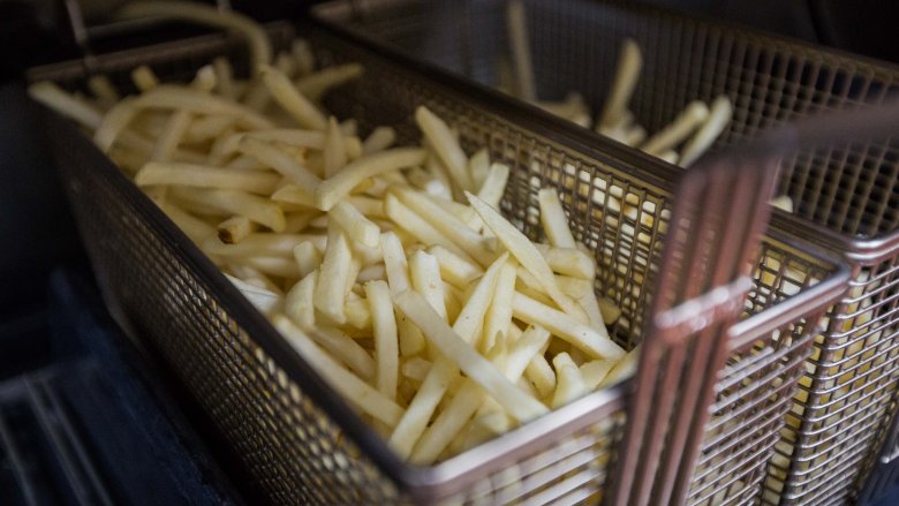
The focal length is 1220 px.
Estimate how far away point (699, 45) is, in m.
0.690
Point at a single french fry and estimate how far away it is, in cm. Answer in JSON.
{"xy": [204, 178], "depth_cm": 54.5}
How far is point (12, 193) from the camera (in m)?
0.658
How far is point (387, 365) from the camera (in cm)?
45.5
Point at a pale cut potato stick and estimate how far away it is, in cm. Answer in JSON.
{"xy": [445, 364], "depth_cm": 44.6}
